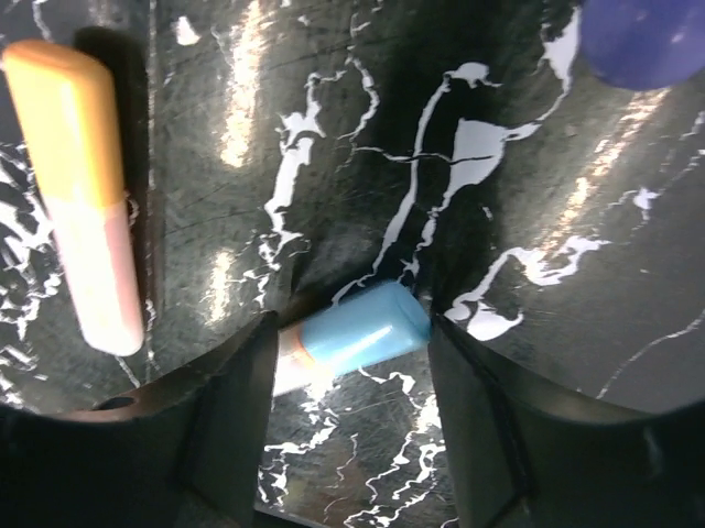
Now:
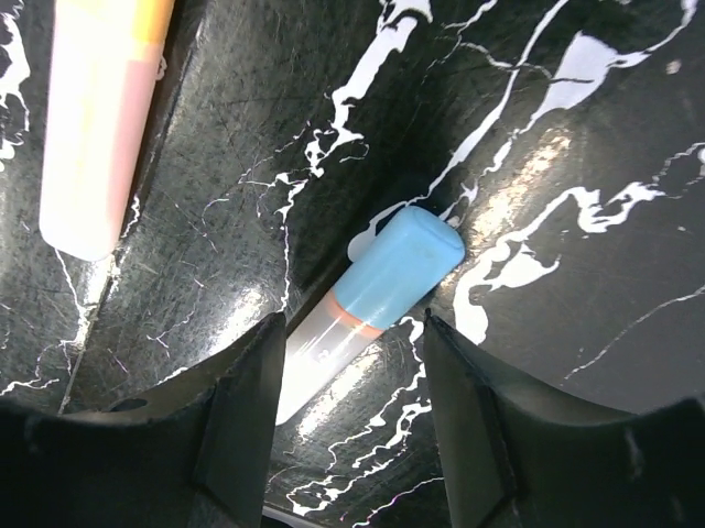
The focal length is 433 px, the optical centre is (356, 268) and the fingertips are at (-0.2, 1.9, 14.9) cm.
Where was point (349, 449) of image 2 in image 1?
[386, 483]
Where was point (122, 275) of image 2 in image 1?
[157, 358]
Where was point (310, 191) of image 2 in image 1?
[274, 282]
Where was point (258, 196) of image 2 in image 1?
[234, 290]
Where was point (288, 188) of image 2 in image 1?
[256, 282]
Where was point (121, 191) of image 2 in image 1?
[130, 305]
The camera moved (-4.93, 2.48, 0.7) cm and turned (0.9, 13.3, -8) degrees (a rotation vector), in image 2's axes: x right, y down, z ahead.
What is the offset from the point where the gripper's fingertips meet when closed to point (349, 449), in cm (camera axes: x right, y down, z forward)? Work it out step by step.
Same point in image 1: (386, 483)
Lens distortion: small
With the camera's turn undone = (386, 483) rotated by (-0.9, -13.3, 8) degrees = (253, 491)
Disparity in x = 253 - 349 = -96 px
Pixels from centre = 253 - 356 = -103 px
Depth = (focal length · move right - pixels from centre · move ahead) / disparity = (433 · (-4.93) - (-103) · 0.7) / (-96) = (-2134.69 - (-72.1)) / (-96) = -2062.59 / (-96) = 21.5 cm
Right of the camera = (x - centre x) · depth / focal length = (349 - 356) · 21.5 / 433 = -0.3 cm
Down from the camera = (y - centre y) · depth / focal length = (449 - 268) · 21.5 / 433 = 9.0 cm
From the fingertips = (right, down, depth) - fingertips = (-0.3, 9.0, 21.5) - (-0.2, 1.9, 14.9) = (-0.1, 7.1, 6.6) cm
Would the fingertips close on that exact spot? no
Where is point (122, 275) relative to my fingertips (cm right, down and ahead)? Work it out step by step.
Same point in image 1: (157, 358)
Lens distortion: small
With the camera's turn undone = (157, 358) rotated by (-0.9, -13.3, 8) degrees = (3, 339)
Disparity in x = 3 - 122 = -119 px
Pixels from centre = 3 - 356 = -353 px
Depth = (focal length · move right - pixels from centre · move ahead) / disparity = (433 · (-4.93) - (-353) · 0.7) / (-119) = (-2134.69 - (-247.1)) / (-119) = -1887.59 / (-119) = 15.9 cm
Right of the camera = (x - centre x) · depth / focal length = (122 - 356) · 15.9 / 433 = -8.6 cm
Down from the camera = (y - centre y) · depth / focal length = (275 - 268) · 15.9 / 433 = 0.3 cm
From the fingertips = (right, down, depth) - fingertips = (-8.6, 0.3, 15.9) - (-0.2, 1.9, 14.9) = (-8.4, -1.6, 1.0) cm
Would the fingertips close on that exact spot? no
